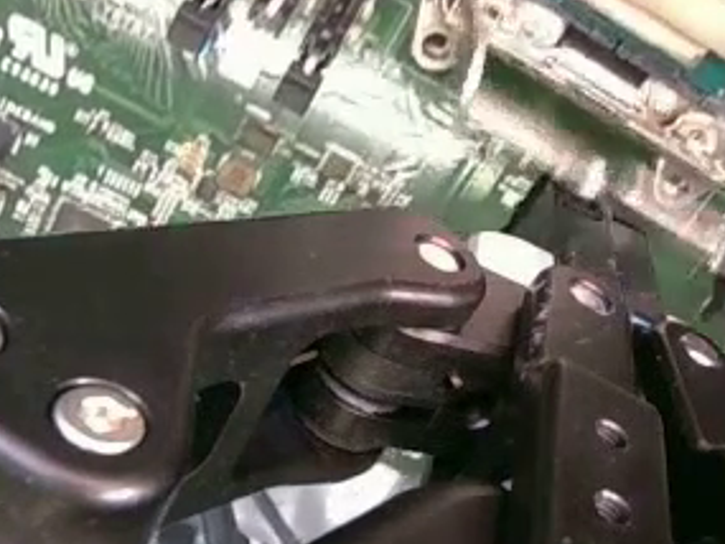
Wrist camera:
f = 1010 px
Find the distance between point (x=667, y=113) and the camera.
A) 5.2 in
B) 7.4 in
B) 7.4 in
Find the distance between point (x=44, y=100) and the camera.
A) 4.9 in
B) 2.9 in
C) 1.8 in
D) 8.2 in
D) 8.2 in
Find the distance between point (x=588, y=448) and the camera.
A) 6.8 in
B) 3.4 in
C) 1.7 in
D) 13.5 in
B) 3.4 in
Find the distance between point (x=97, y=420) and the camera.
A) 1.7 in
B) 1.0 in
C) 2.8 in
C) 2.8 in
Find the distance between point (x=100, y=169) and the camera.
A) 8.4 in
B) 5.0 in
A) 8.4 in
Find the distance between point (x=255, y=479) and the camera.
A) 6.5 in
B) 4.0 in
B) 4.0 in
